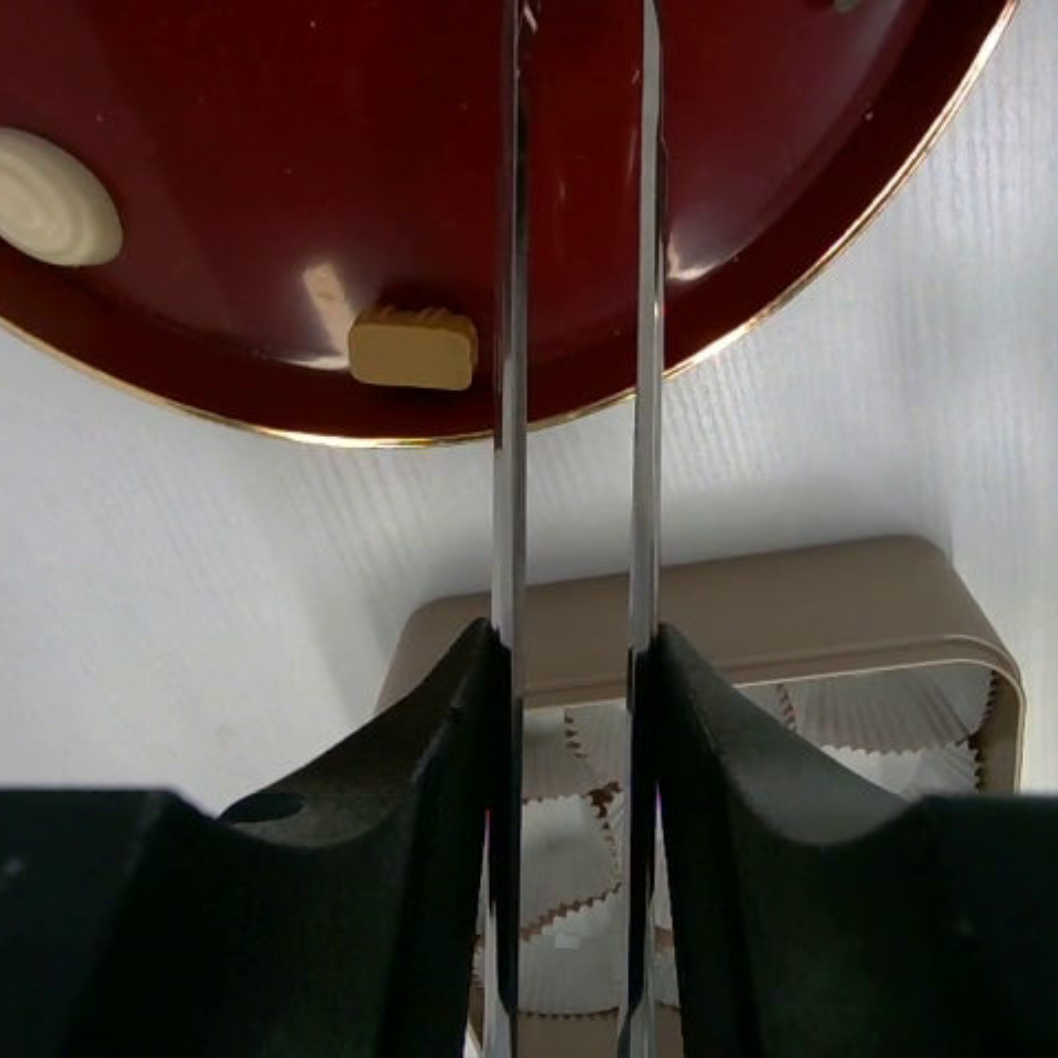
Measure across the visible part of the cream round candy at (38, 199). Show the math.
Physical size ≈ 2.6 cm
Endpoints: (7, 241), (71, 156)
Size in the image = √((71 − 7)² + (241 − 156)²) = 106 px
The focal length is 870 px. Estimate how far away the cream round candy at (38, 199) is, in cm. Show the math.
Depth = focal length × physical size / size in the image = 870 × 2.6 / 106 = 21.3 cm
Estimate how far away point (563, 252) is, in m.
0.225
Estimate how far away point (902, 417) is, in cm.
25.0
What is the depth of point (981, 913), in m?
0.033
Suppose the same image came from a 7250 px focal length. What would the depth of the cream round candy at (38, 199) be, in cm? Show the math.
Depth = focal length × physical size / size in the image = 7250 × 2.6 / 106 = 177.8 cm
